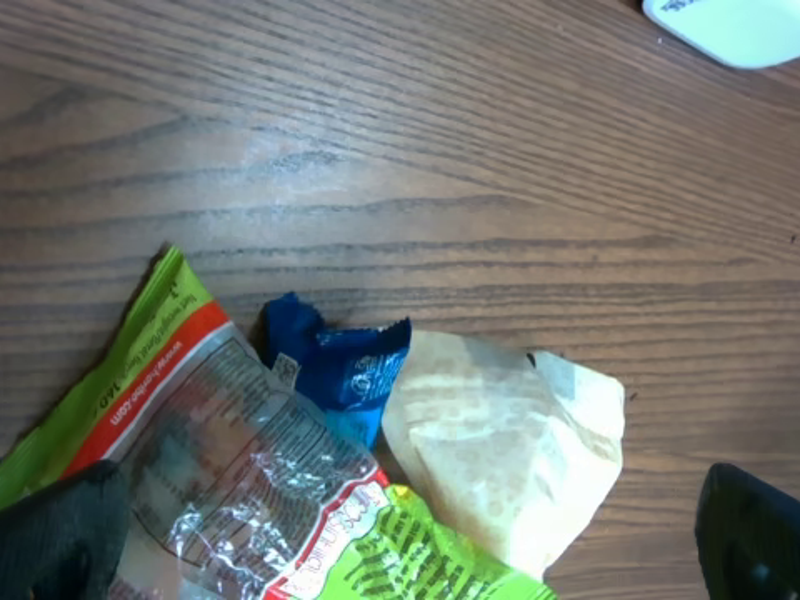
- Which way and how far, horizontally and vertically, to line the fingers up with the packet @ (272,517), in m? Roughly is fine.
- left by 0.04 m; down by 0.06 m
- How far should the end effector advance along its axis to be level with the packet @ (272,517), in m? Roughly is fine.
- about 0.05 m
